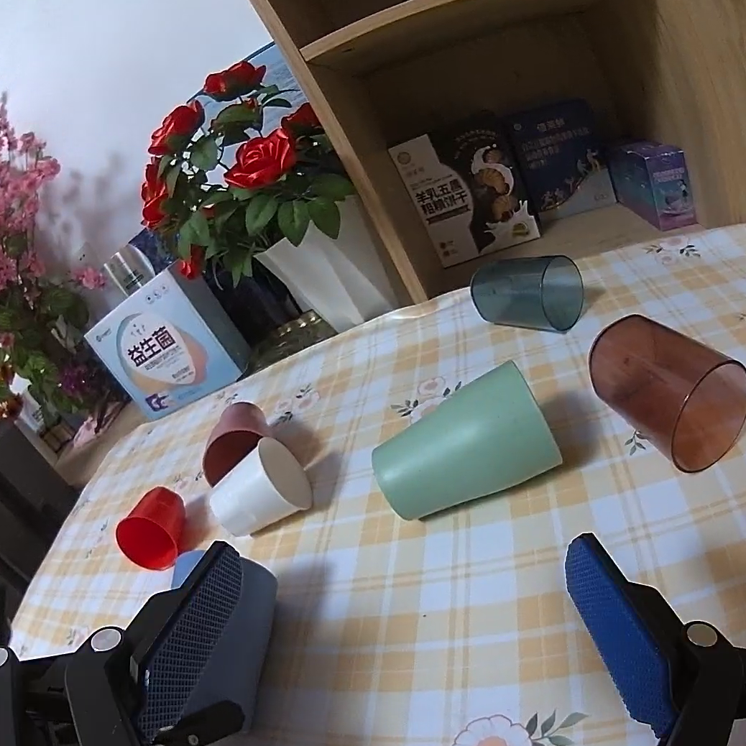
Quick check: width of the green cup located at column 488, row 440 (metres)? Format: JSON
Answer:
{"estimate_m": 0.061}
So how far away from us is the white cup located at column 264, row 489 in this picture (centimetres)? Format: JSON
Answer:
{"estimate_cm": 31.9}
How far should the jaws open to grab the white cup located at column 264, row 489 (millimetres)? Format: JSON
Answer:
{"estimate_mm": 55}
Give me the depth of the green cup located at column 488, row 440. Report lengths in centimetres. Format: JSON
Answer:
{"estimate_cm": 24.9}
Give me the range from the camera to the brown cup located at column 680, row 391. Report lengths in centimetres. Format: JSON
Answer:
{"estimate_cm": 19.7}
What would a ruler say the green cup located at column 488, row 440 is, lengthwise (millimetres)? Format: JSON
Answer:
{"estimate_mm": 106}
